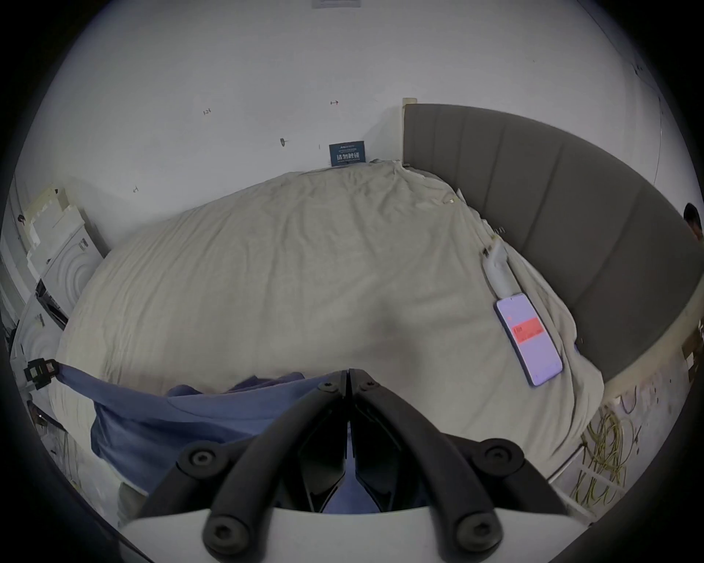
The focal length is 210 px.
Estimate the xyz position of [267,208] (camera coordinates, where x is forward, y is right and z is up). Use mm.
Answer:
(648, -290, 253)

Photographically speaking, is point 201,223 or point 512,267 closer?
point 512,267

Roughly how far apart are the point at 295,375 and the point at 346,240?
1.004ft

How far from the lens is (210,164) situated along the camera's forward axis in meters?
0.803

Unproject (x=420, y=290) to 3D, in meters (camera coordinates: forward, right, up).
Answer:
(0.348, 0.117, -0.015)

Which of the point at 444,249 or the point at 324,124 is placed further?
the point at 324,124

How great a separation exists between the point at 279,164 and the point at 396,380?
3.500ft

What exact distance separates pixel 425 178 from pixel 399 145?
19.49 inches

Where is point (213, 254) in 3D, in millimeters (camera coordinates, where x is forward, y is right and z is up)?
(493, -385, 76)

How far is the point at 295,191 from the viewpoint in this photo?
727mm

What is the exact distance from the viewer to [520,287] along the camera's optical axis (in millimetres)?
320

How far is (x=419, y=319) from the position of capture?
1.024ft

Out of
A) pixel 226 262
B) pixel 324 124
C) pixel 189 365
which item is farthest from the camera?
pixel 324 124

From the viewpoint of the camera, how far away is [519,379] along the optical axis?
0.221 metres

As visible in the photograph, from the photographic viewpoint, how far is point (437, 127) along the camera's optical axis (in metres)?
0.536

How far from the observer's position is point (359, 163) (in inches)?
36.77

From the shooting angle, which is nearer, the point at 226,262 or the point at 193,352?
the point at 193,352

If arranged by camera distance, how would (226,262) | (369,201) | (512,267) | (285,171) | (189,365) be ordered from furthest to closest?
(285,171)
(369,201)
(226,262)
(512,267)
(189,365)

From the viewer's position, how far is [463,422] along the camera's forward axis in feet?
0.666

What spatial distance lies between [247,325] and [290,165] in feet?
2.955

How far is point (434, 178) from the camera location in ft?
1.963

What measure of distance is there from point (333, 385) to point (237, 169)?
1.157 m

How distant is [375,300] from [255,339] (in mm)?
212
